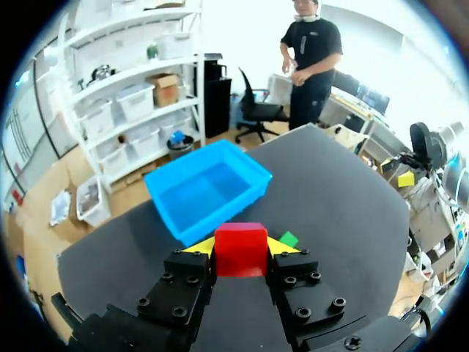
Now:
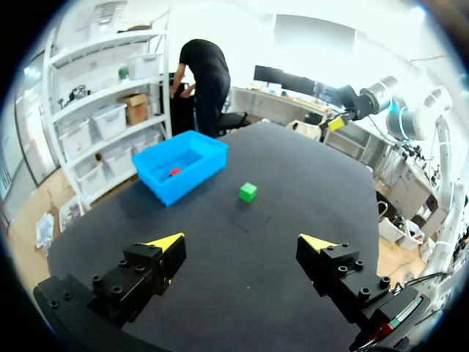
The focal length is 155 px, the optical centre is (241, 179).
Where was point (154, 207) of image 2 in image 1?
[170, 243]
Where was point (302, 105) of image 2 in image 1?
[344, 104]
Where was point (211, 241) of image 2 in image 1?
[235, 300]
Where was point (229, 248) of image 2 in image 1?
[253, 309]
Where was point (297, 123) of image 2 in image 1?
[340, 127]
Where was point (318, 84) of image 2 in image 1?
[362, 85]
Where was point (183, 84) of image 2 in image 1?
[220, 66]
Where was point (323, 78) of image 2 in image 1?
[368, 79]
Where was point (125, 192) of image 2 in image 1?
[138, 213]
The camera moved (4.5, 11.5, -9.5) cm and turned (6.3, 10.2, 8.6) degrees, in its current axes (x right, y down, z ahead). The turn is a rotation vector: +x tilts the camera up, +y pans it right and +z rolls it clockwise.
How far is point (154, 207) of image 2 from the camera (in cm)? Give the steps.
Same point in image 1: (170, 243)
Lens distortion: too large to triangulate
Depth by eye ≈ 31.9 cm
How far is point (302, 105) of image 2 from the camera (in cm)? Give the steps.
Same point in image 1: (344, 104)
Lens distortion: too large to triangulate
Depth by eye ≈ 201.1 cm
